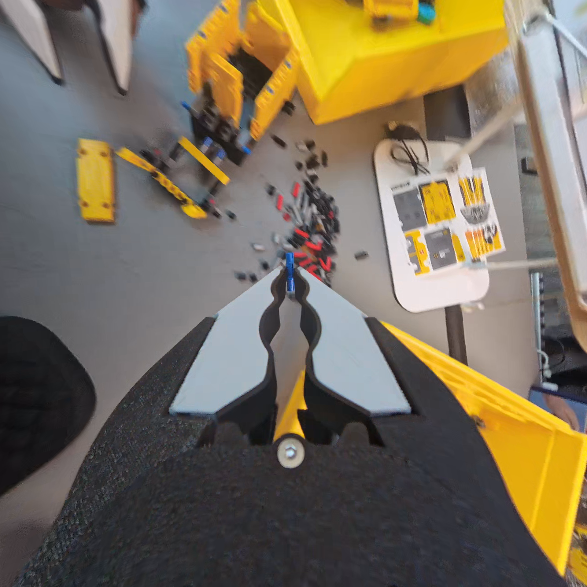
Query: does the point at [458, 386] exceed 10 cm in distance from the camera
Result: Yep.
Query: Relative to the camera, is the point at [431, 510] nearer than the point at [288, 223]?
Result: Yep.
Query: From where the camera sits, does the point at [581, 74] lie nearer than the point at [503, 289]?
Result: Yep.
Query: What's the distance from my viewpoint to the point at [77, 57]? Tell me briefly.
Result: About 23.3 cm from the camera.
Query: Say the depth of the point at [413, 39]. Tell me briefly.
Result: Around 34.7 cm.
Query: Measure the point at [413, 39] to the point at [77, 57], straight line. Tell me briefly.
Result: Roughly 41.3 cm.
